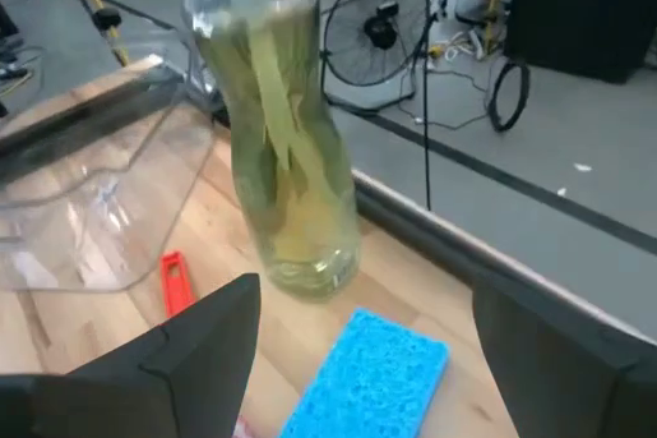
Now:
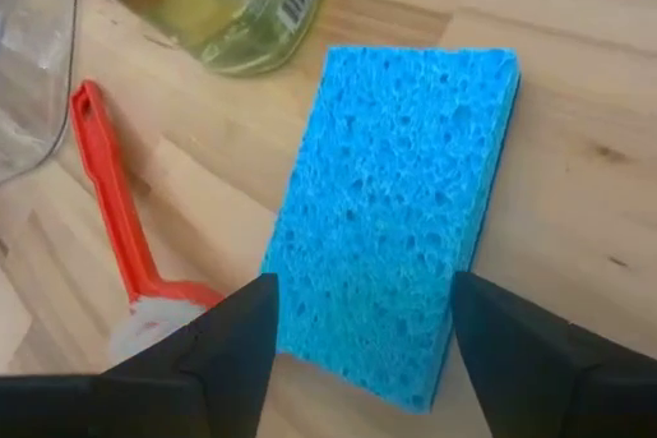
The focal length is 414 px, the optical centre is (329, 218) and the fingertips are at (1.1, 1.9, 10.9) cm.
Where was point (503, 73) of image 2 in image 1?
[442, 355]
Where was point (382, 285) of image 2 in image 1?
out of view
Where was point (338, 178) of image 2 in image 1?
[347, 381]
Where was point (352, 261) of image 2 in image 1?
[346, 432]
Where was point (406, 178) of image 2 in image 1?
[385, 392]
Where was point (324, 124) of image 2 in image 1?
[346, 348]
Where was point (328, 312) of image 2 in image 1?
out of view
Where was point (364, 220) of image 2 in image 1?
[358, 409]
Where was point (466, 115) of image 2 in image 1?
[421, 369]
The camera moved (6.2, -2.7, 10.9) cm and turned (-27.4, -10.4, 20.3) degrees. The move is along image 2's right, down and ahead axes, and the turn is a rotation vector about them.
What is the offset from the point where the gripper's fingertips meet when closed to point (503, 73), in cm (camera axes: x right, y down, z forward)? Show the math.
Same point in image 1: (442, 355)
Lens distortion: small
Corrected for the turn = (442, 355) rotated by (27.4, 10.4, -20.3) degrees = (533, 93)
Parallax in x = 533 - 503 = 30 px
Pixels from centre = 533 - 329 = 204 px
Depth = (focal length * move right - pixels from centre * move ahead) / parallax = (414 * 6.2 - 204 * 10.9) / 30 = (2566.8 - 2223.6) / 30 = 343.2 / 30 = 11.4 cm
Right of the camera = (x - centre x) * depth / focal length = (503 - 329) * 11.4 / 414 = 4.8 cm
Down from the camera = (y - centre y) * depth / focal length = (73 - 218) * 11.4 / 414 = -4.0 cm
Offset = (right, down, depth) - fingertips = (4.8, -4.0, 11.4) - (1.1, 1.9, 10.9) = (3.7, -5.9, 0.5) cm
Between the fingers? no
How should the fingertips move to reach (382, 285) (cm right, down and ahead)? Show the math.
Same point in image 1: out of view, so can't triangulate
Depth by eye ~ 11.8 cm
Right of the camera = (x - centre x) * depth / focal length = (382 - 329) * 11.8 / 414 = 1.5 cm
Down from the camera = (y - centre y) * depth / focal length = (285 - 218) * 11.8 / 414 = 1.9 cm
Offset = (right, down, depth) - fingertips = (1.5, 1.9, 11.8) - (1.1, 1.9, 10.9) = (0.4, 0.0, 0.9) cm
Between the fingers? maybe
